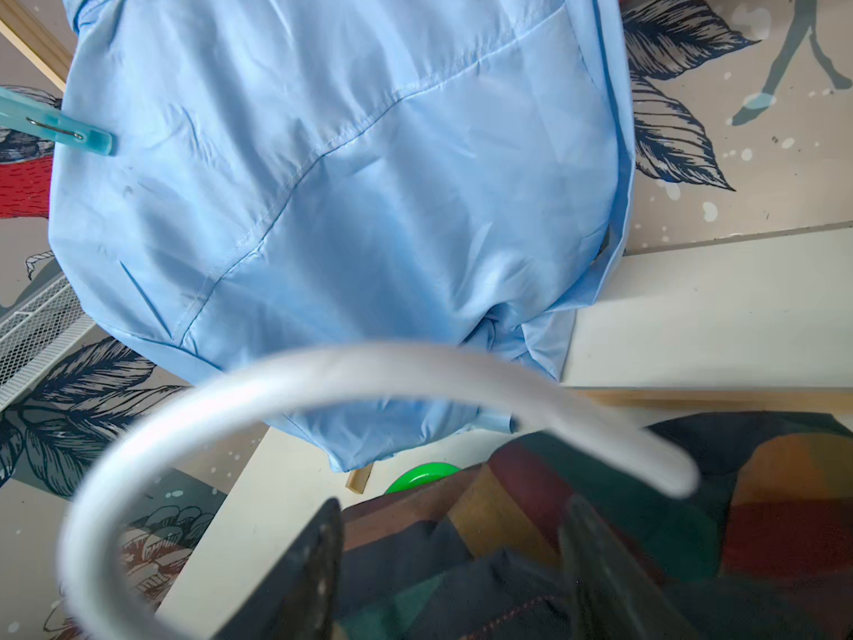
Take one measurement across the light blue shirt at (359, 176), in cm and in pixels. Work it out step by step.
Real span ≈ 39.2 cm
Edge pixels: (53, 176), (632, 176)
Apparent span = 632 - 53 = 579 px
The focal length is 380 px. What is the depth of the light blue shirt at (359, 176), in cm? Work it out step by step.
Distance = focal length * real span / apparent span = 380 * 39.2 / 579 = 25.7 cm
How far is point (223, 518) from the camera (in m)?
0.599
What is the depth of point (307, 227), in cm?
27.3
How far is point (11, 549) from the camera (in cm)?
48.1
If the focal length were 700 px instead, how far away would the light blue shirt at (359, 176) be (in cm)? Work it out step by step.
Distance = focal length * real span / apparent span = 700 * 39.2 / 579 = 47.4 cm
